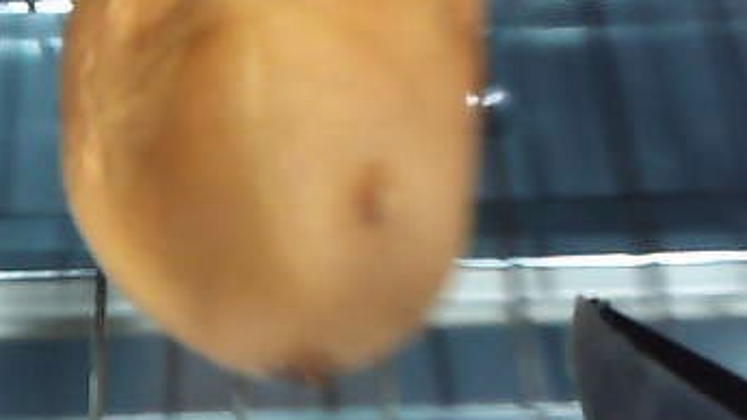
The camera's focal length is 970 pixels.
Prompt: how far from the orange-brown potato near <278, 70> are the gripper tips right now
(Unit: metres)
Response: 0.036

